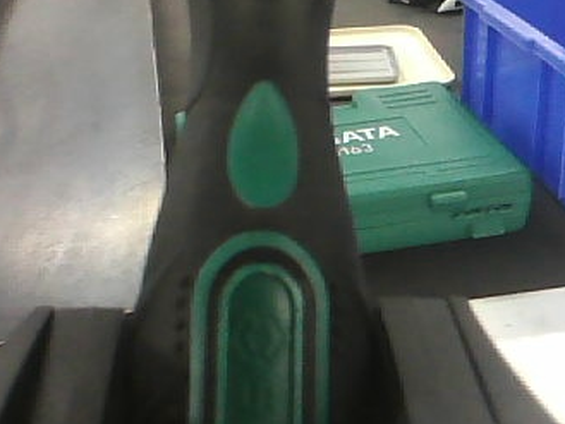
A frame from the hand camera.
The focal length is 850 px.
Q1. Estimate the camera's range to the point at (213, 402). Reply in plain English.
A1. In camera coordinates, the point at (213, 402) has a depth of 0.098 meters.

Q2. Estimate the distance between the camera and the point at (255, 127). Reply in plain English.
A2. The camera sees the point at (255, 127) at a depth of 0.105 meters.

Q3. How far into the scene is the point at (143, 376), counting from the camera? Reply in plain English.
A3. Measured from the camera, the point at (143, 376) is 0.102 meters away.

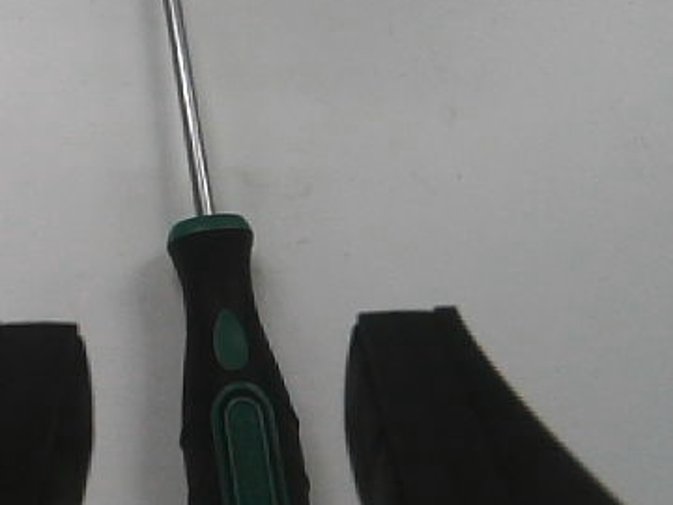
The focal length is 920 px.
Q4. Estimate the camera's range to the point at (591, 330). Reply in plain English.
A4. In camera coordinates, the point at (591, 330) has a depth of 0.315 meters.

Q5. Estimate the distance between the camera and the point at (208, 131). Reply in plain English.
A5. The camera sees the point at (208, 131) at a depth of 0.307 meters.

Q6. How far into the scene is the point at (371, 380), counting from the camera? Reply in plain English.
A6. Measured from the camera, the point at (371, 380) is 0.099 meters away.

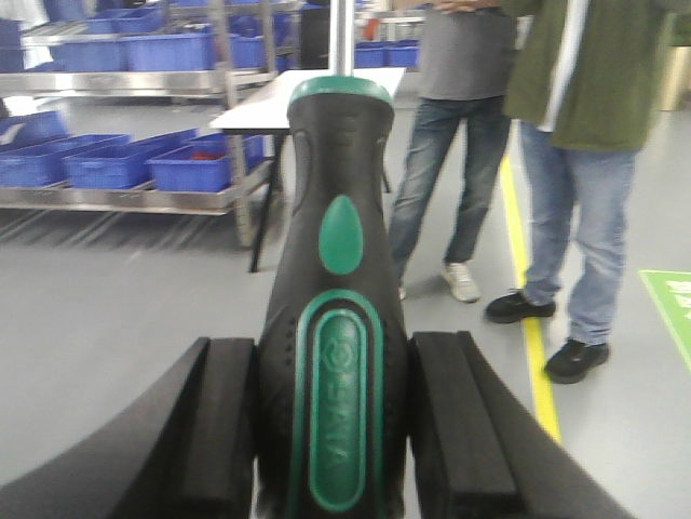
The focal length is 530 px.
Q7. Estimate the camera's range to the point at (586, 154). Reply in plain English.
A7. In camera coordinates, the point at (586, 154) has a depth of 1.465 meters.

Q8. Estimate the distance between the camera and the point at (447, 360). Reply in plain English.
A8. The camera sees the point at (447, 360) at a depth of 0.100 meters.

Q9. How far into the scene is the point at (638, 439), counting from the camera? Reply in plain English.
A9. Measured from the camera, the point at (638, 439) is 1.493 meters away.

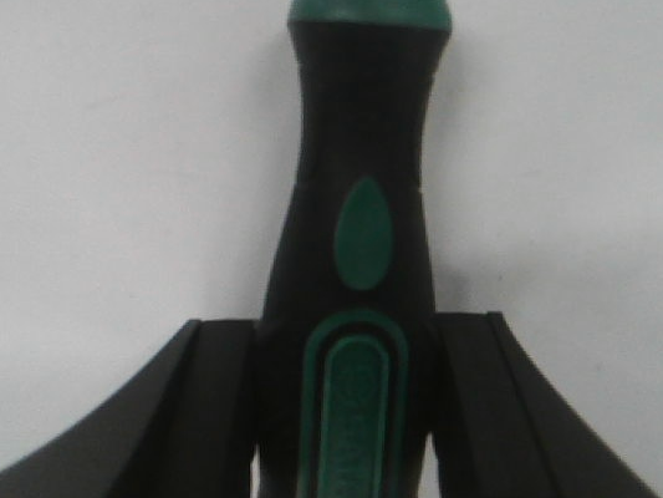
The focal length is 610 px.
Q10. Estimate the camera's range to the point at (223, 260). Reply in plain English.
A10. In camera coordinates, the point at (223, 260) has a depth of 0.126 meters.

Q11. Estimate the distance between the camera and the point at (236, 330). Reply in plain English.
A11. The camera sees the point at (236, 330) at a depth of 0.103 meters.

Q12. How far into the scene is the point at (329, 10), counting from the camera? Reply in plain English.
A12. Measured from the camera, the point at (329, 10) is 0.089 meters away.

